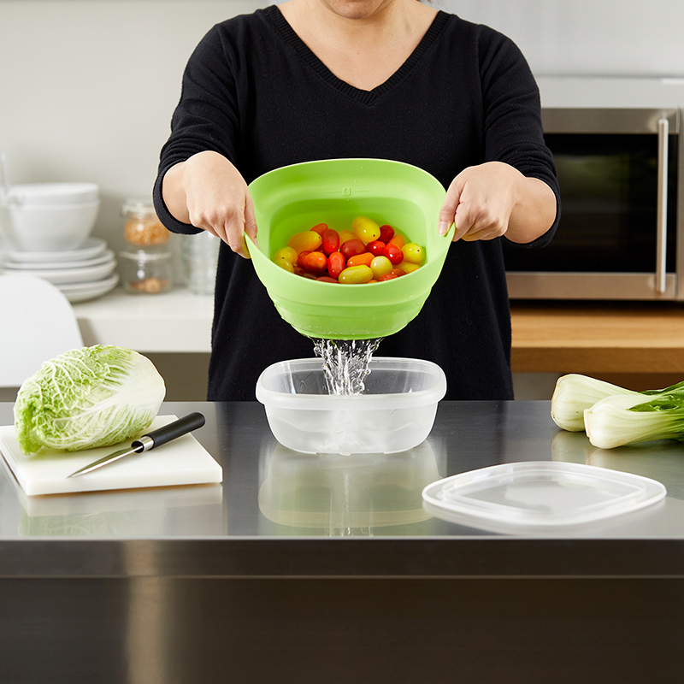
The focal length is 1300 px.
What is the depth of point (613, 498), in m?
1.264
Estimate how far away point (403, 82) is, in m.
1.781
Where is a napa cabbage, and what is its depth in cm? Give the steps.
Pixel: (87, 399)
Endpoints: (15, 421), (161, 377)
Size in pixels = sqrt((161 - 15)**2 + (421 - 377)**2) = 152 px
Real size ~ 15.6 cm
Depth = focal length * real size / size in pixels = 1300 * 15.6 / 152 = 133.4 cm
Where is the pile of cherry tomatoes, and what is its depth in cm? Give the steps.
Pixel: (350, 254)
Endpoints: (273, 256), (423, 252)
Size in pixels = sqrt((423 - 273)**2 + (256 - 252)**2) = 150 px
Real size ~ 17.1 cm
Depth = focal length * real size / size in pixels = 1300 * 17.1 / 150 = 148.2 cm
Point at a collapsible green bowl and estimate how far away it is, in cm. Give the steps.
Pixel: (338, 210)
Endpoints: (254, 181), (428, 294)
Size in pixels = sqrt((428 - 254)**2 + (294 - 181)**2) = 207 px
Real size ~ 24.2 cm
Depth = focal length * real size / size in pixels = 1300 * 24.2 / 207 = 152.0 cm
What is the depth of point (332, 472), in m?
1.342
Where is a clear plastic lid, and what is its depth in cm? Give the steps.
Pixel: (542, 493)
Endpoints: (422, 495), (665, 492)
Size in pixels = sqrt((665 - 422)**2 + (495 - 492)**2) = 243 px
Real size ~ 24.0 cm
Depth = focal length * real size / size in pixels = 1300 * 24.0 / 243 = 128.4 cm
